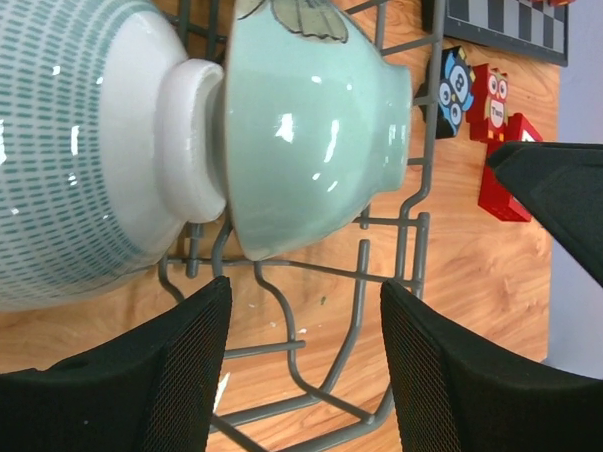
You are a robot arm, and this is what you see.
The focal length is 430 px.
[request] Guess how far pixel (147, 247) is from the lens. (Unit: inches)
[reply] The depth is 5.1 inches.
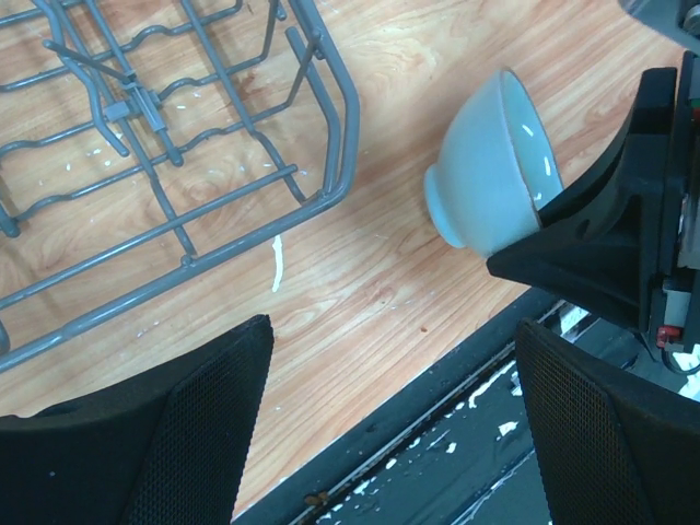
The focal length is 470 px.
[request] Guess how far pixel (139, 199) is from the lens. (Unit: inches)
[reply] The depth is 10.4 inches.
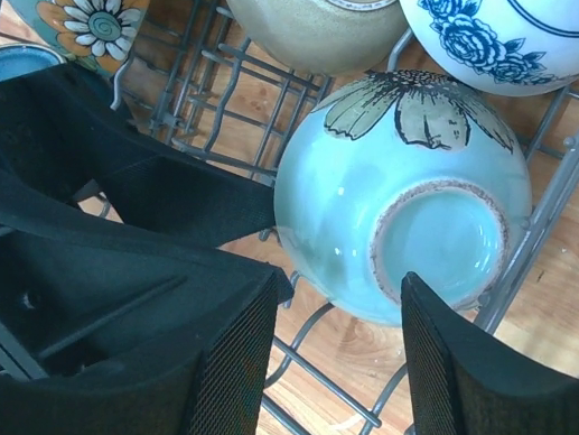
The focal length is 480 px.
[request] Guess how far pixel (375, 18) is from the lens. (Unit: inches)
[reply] The depth is 8.0 inches.
